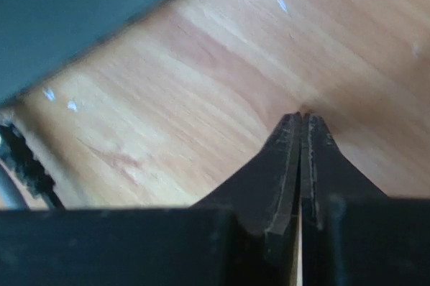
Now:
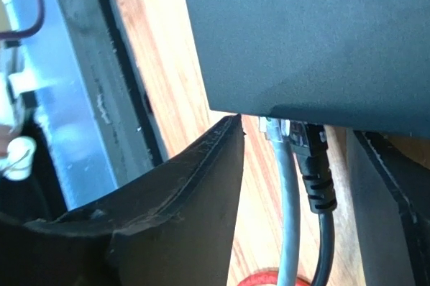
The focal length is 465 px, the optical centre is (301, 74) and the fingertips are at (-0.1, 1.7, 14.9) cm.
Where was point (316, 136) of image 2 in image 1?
[10, 133]
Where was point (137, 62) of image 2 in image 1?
out of view
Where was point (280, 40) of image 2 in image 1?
out of view
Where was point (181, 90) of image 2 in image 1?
out of view
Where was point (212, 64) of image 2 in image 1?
out of view
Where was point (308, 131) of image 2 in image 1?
[0, 130]
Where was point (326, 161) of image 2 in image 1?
[27, 151]
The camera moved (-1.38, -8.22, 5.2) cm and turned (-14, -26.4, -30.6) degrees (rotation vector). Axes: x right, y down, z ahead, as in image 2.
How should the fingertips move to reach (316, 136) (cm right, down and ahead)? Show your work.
In image 1: (10, 133)
Lens distortion: small
Corrected for the turn = (10, 133) rotated by (14, 26.4, 30.6) degrees = (280, -64)
Shift in y = -64 - 136 = -200 px
Pixels from centre = -64 - 74 = -138 px
Depth = (focal length · move down - pixels from centre · move ahead) / shift = (465 · (-8.22) - (-138) · 5.2) / (-200) = (-3822.3 - (-717.6)) / (-200) = -3104.7 / (-200) = 15.5 cm
Right of the camera = (x - centre x) · depth / focal length = (316 - 301) · 15.5 / 465 = 0.5 cm
Down from the camera = (y - centre y) · depth / focal length = (136 - 74) · 15.5 / 465 = 2.1 cm
From the fingertips = (right, down, depth) - fingertips = (0.5, 2.1, 15.5) - (-0.1, 1.7, 14.9) = (0.6, 0.4, 0.6) cm
If I closed now, would that point be between the fingertips? yes
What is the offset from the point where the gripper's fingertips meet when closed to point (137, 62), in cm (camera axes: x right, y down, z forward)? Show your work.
In image 1: out of view, so can't triangulate
Estimated depth ≈ 32.3 cm
Right of the camera = (x - centre x) · depth / focal length = (137 - 301) · 32.3 / 465 = -11.4 cm
Down from the camera = (y - centre y) · depth / focal length = (62 - 74) · 32.3 / 465 = -0.8 cm
From the fingertips = (right, down, depth) - fingertips = (-11.4, -0.8, 32.3) - (-0.1, 1.7, 14.9) = (-11.3, -2.5, 17.4) cm
If I closed now, would that point be between the fingertips? no
